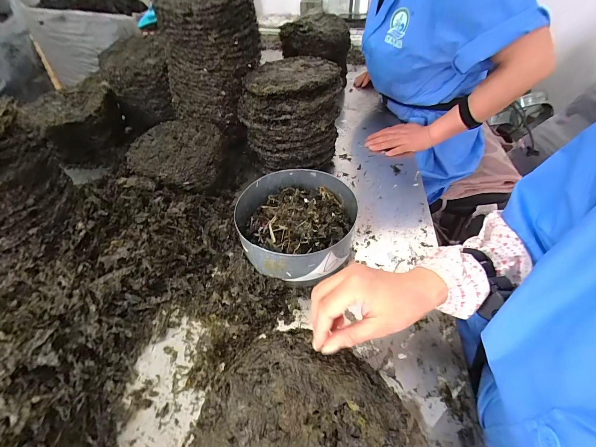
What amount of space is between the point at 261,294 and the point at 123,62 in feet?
2.191

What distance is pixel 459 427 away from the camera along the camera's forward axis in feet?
1.113

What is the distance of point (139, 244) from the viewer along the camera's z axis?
1.527 feet

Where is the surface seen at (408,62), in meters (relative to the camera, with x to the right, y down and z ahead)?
(0.279, -0.405, 0.720)

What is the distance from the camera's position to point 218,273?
1.608 ft

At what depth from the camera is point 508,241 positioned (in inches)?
13.33

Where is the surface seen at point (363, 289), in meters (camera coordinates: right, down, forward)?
(0.064, 0.064, 0.278)

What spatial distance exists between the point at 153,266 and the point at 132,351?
0.123 m

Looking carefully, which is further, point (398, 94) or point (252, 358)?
point (398, 94)

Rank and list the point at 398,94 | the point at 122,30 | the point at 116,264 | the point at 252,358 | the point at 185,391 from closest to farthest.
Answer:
the point at 252,358 < the point at 185,391 < the point at 116,264 < the point at 398,94 < the point at 122,30

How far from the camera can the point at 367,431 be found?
0.264 m

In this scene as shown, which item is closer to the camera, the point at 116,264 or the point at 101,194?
the point at 116,264

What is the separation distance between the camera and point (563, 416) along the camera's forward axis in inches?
7.93

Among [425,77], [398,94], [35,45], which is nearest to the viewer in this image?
[425,77]

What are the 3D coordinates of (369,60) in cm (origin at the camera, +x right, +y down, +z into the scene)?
(21.6, -49.3, 86.2)

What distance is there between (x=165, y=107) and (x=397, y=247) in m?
0.702

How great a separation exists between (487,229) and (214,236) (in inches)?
16.59

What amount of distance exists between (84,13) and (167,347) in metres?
1.505

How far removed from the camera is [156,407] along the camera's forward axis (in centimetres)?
36.3

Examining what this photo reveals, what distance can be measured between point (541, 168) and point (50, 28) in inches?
75.76

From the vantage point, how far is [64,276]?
1.431 ft

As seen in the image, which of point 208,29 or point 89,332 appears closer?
point 89,332

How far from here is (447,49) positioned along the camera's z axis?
0.640 metres
